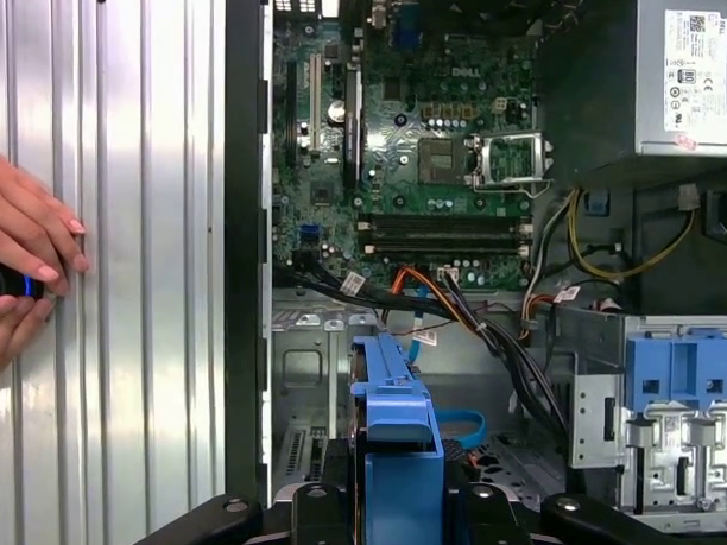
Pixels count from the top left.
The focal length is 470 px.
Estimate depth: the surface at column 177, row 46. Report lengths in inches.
17.4 inches.

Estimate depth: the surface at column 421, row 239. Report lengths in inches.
16.9 inches.

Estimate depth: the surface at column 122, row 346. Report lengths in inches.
17.3 inches.

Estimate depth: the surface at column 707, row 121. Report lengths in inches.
12.2 inches.

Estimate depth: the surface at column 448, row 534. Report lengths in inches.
4.7 inches.

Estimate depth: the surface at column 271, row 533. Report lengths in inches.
4.1 inches.

